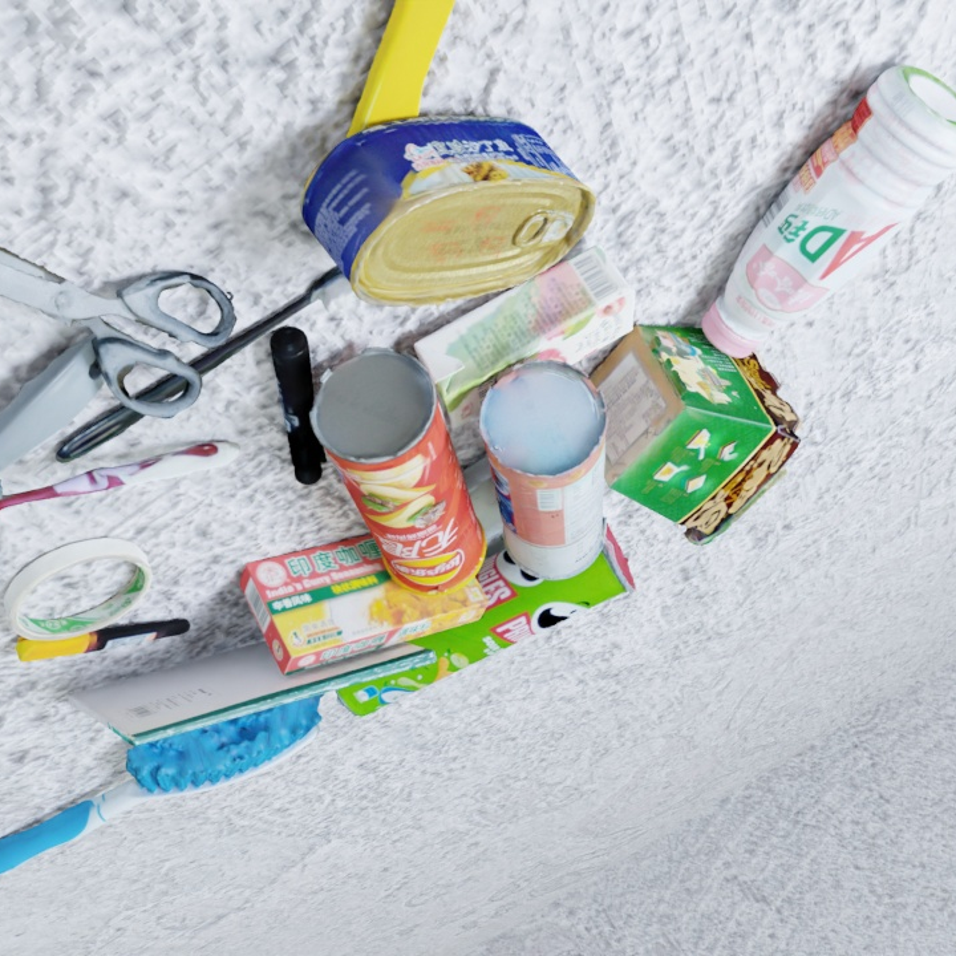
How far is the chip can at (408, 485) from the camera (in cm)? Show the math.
Edge pixels: (350, 358), (461, 583)
Real size across the view ≈ 15.1 cm
Size in the image = √((461 − 350)² + (583 − 358)²) = 251 px
Focal length ≈ 1220 px
Depth = focal length × real size ÷ size in the image = 1220 × 15.1 ÷ 251 = 73.4 cm
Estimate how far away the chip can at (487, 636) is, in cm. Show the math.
Edge pixels: (338, 690), (626, 556)
Real size across the view ≈ 23.9 cm
Size in the image = √((626 − 338)² + (690 − 556)²) = 318 px
Depth = focal length × real size ÷ size in the image = 1220 × 23.9 ÷ 318 = 91.7 cm
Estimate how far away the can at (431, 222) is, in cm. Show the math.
Edge pixels: (315, 237), (590, 188)
Real size across the view ≈ 12.8 cm
Size in the image = √((590 − 315)² + (237 − 188)²) = 279 px
Depth = focal length × real size ÷ size in the image = 1220 × 12.8 ÷ 279 = 56.0 cm
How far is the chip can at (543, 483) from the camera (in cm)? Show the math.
Edge pixels: (529, 362), (576, 574)
Real size across the view ≈ 13.3 cm
Size in the image = √((576 − 529)² + (574 − 362)²) = 217 px
Depth = focal length × real size ÷ size in the image = 1220 × 13.3 ÷ 217 = 74.8 cm
